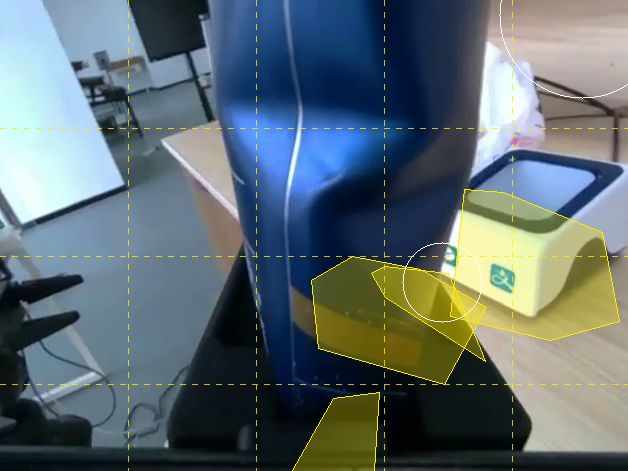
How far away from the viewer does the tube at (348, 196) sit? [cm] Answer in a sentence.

The range from the camera to the tube at (348, 196) is 5.0 centimeters.

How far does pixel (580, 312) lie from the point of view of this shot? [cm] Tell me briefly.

The range from the camera to pixel (580, 312) is 29.0 centimeters.

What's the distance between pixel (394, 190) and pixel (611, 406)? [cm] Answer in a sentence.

Measured point to point, pixel (394, 190) and pixel (611, 406) are 25.1 centimeters apart.

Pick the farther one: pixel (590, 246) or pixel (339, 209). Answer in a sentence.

When pixel (590, 246) and pixel (339, 209) are compared by camera distance, the farther is pixel (590, 246).

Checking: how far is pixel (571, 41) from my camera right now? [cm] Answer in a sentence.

From the viewpoint of this photo, pixel (571, 41) is 60.6 centimeters away.

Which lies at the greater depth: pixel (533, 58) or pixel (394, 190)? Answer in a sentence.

Of pixel (533, 58) and pixel (394, 190), the more remote from the camera is pixel (533, 58).

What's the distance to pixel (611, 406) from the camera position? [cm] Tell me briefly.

The photo places pixel (611, 406) at a depth of 23.1 centimeters.

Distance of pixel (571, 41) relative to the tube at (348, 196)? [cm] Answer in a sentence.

The vector from the tube at (348, 196) to pixel (571, 41) has a length of 70.9 centimeters.

